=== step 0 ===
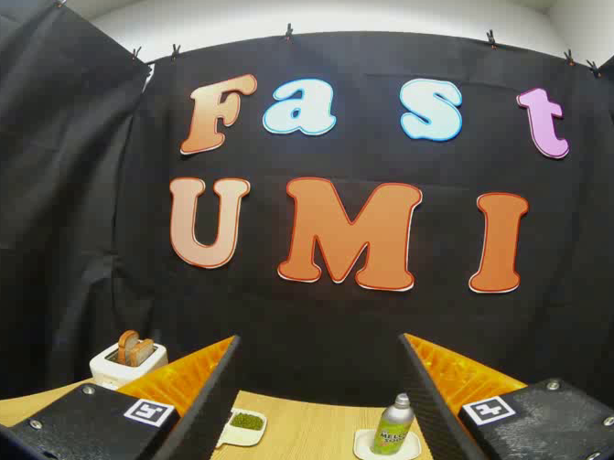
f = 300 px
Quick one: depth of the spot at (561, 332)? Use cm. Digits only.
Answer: 61.3
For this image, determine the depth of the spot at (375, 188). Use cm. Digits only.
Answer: 78.4
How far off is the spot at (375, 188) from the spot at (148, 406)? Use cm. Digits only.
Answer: 77.6
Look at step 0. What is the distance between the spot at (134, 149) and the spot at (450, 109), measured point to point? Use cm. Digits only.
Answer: 111.9
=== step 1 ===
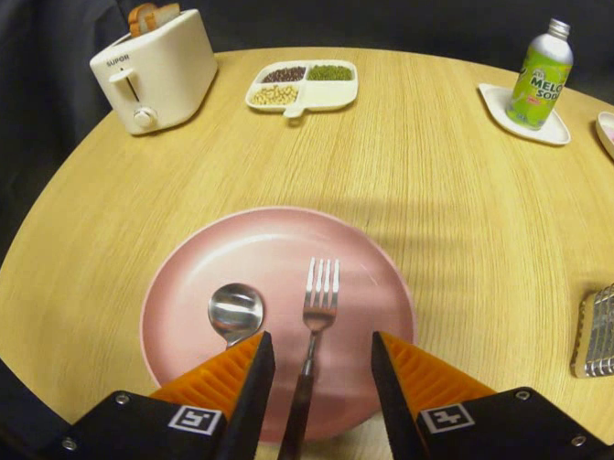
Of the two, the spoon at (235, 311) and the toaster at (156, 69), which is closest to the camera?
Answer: spoon
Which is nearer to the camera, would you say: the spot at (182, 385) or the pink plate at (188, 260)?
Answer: spot at (182, 385)
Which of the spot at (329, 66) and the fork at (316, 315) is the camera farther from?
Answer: spot at (329, 66)
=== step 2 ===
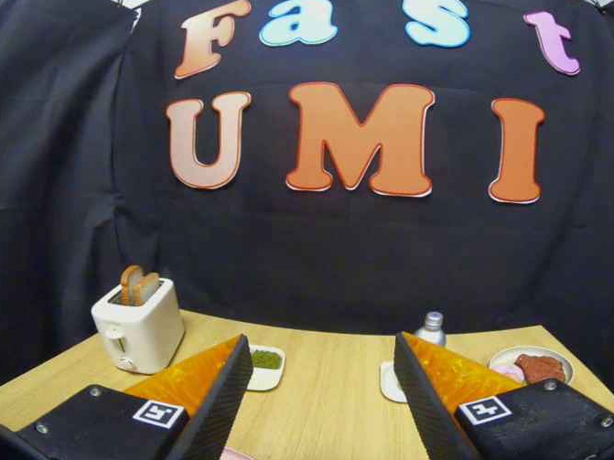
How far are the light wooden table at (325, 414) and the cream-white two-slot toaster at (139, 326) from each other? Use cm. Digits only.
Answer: 37.1
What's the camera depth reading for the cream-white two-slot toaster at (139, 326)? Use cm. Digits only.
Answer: 45.7
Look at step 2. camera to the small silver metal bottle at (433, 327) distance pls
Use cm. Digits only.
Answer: 43.2
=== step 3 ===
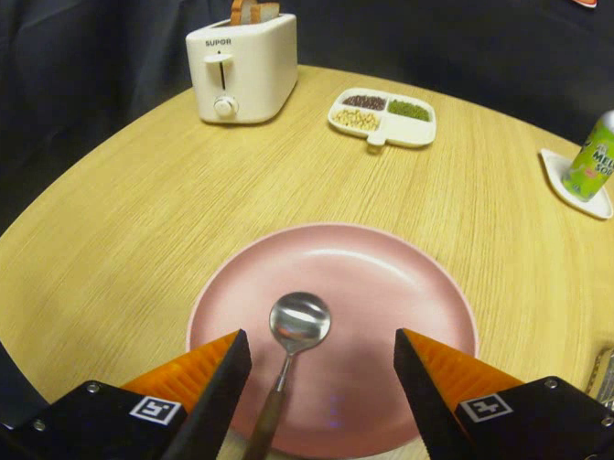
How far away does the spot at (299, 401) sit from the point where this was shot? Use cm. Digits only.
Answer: 17.5
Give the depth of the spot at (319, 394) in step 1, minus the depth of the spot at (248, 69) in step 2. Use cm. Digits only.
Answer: -55.3
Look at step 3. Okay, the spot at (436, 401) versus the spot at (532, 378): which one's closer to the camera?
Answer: spot at (436, 401)
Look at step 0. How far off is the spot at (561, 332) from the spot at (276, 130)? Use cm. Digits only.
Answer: 115.3
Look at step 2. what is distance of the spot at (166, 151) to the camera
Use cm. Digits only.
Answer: 88.1
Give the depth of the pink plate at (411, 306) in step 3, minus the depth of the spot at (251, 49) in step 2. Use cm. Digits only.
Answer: -49.9
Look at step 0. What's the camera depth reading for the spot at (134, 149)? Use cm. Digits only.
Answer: 98.6
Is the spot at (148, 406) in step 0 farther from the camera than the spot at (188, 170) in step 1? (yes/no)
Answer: No
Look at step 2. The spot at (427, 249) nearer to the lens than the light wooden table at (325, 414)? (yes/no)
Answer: No
